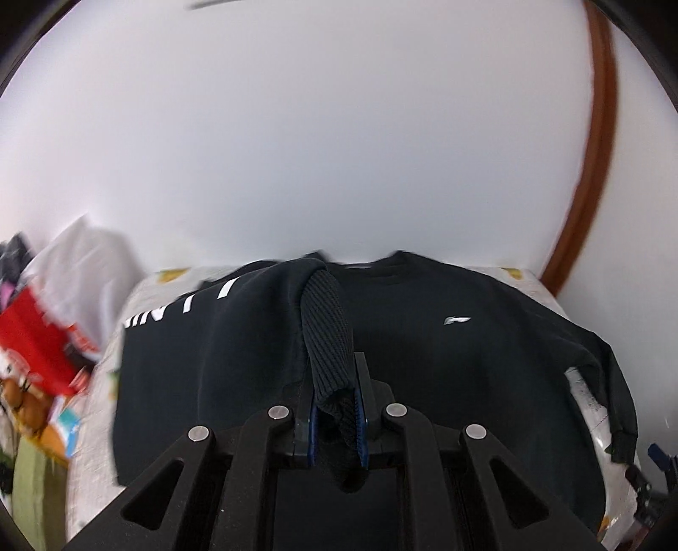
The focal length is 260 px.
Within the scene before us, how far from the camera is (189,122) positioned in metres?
0.274

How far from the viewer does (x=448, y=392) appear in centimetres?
27.9

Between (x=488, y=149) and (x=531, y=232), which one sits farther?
(x=531, y=232)

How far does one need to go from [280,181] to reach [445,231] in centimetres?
30.0

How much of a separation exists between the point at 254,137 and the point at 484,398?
1.540 feet

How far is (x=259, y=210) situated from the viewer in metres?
0.384

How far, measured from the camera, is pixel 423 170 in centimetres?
36.1

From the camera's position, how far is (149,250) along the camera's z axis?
0.397 m

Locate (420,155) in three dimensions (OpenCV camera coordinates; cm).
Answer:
(13.3, -20.8, 34.6)

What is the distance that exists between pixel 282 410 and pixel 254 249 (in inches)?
15.20

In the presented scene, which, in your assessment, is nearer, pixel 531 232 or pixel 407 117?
pixel 407 117

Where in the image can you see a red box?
(34, 343)

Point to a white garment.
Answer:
(84, 271)

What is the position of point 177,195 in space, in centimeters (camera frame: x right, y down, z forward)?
(-25.4, -15.4, 34.5)

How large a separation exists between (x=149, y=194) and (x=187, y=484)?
1.476 ft

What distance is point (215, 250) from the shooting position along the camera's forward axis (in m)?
0.419

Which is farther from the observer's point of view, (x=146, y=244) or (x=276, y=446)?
(x=146, y=244)

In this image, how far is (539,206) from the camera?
401 millimetres

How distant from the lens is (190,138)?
0.292 metres
